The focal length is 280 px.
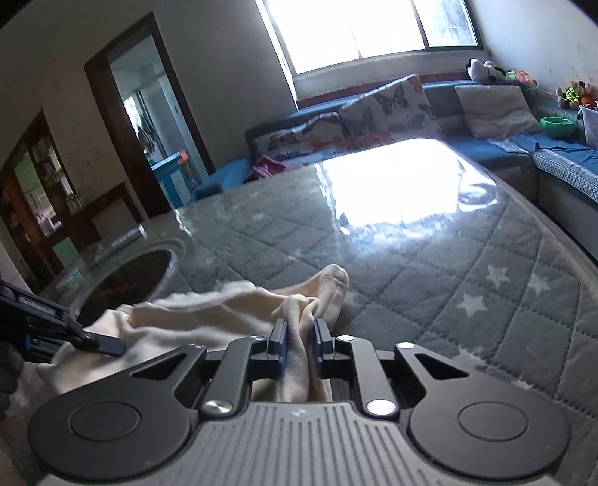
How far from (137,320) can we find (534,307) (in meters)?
0.36

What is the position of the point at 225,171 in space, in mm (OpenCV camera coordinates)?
(-442, -529, 1587)

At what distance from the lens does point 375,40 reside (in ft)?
6.48

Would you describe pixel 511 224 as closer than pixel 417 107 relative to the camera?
Yes

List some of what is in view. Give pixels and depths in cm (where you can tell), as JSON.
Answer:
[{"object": "cream garment", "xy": [209, 318], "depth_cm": 21.3}, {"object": "blue sofa", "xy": [553, 150]}]

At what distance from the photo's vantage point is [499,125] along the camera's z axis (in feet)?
4.37

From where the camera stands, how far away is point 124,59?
2.35 meters

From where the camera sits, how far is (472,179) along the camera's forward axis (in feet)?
1.05

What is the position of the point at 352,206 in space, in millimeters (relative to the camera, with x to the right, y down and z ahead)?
(71, -70, 358)

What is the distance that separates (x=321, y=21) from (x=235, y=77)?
116.0cm

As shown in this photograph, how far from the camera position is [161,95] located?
3.21 metres

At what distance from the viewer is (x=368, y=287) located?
8.87 inches

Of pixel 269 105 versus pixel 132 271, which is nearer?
pixel 132 271

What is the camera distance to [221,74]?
1674mm

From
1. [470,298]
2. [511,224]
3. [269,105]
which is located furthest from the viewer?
[269,105]

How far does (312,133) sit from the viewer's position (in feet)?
5.52

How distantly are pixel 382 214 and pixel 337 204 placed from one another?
0.268 feet

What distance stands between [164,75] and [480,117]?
3979 mm
